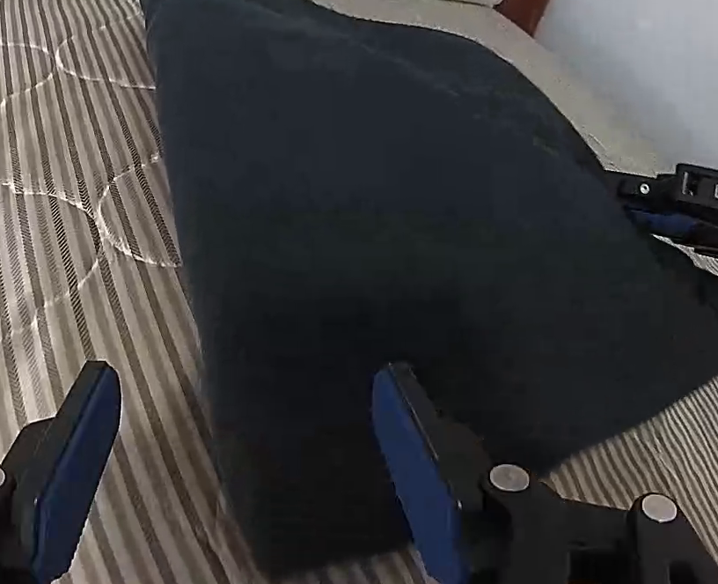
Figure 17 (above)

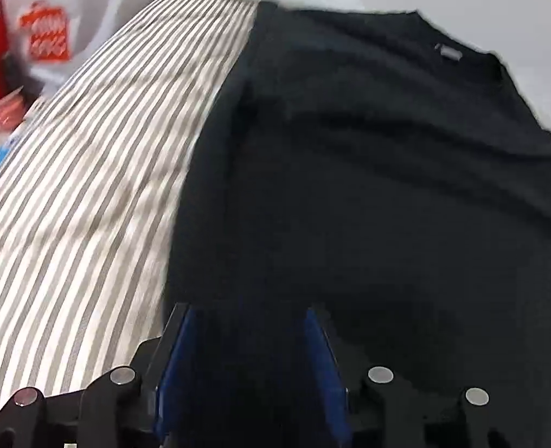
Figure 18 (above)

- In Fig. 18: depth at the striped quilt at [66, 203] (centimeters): 15
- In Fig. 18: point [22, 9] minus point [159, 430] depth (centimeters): 23
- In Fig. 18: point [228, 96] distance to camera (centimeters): 21
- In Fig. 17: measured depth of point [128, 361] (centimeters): 18
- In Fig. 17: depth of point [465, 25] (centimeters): 50
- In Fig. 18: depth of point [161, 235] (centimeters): 16
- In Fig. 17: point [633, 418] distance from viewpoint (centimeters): 24
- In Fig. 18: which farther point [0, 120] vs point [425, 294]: point [0, 120]
